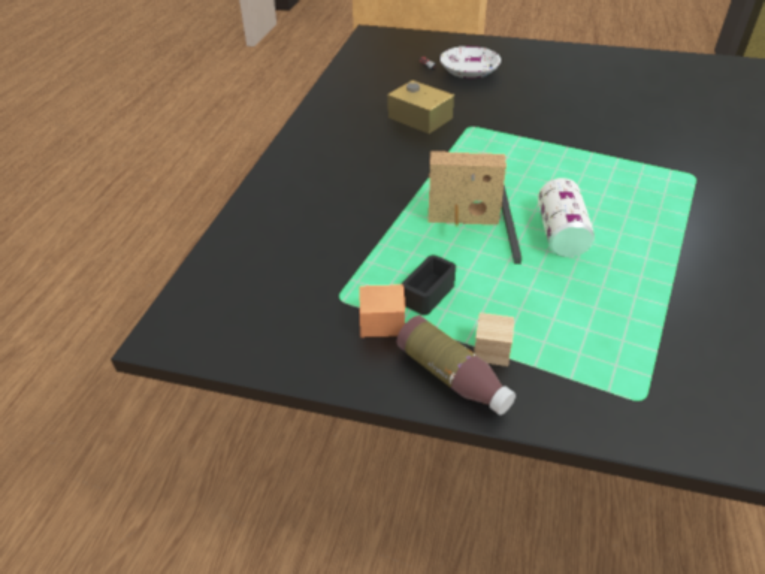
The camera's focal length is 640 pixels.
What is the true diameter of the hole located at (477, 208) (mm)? about 29 mm
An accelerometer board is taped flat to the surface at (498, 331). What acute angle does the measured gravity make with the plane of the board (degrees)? about 90 degrees
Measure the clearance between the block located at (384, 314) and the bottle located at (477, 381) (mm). about 16 mm
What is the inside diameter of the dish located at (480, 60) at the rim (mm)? about 125 mm
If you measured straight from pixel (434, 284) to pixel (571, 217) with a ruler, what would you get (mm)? about 235 mm
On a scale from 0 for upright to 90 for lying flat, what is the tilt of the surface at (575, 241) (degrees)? about 0 degrees
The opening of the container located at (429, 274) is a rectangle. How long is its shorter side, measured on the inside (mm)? about 32 mm
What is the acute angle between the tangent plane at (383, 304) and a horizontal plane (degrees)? about 2 degrees
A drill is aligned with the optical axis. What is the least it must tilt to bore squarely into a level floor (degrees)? about 47 degrees
